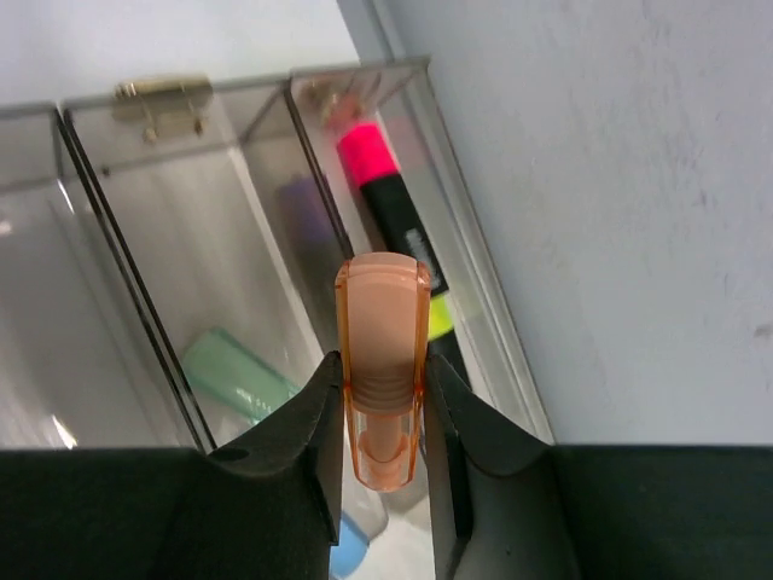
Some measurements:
> Is the magenta cap's width under 1 cm? Answer yes or no.
No.
